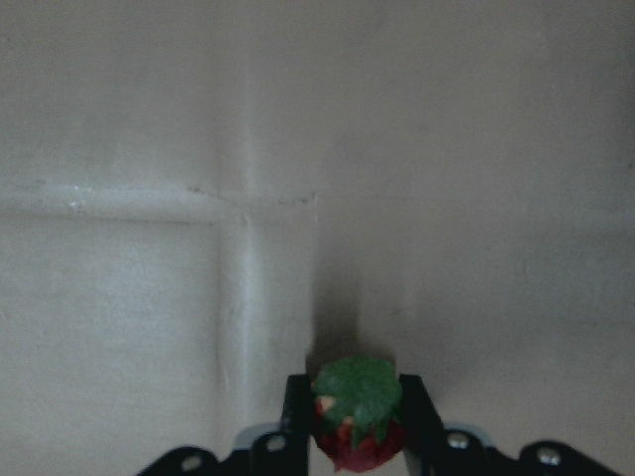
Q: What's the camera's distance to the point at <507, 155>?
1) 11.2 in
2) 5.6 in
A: 2
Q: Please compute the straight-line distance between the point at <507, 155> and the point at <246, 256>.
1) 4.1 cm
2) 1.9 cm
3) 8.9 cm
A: 3
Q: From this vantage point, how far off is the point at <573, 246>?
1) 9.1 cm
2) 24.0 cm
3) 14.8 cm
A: 3
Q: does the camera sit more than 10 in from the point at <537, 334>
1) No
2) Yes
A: 1
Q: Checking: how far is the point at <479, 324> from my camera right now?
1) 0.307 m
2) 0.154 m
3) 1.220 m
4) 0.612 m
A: 2
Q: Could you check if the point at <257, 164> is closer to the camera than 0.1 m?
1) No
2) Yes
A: 1
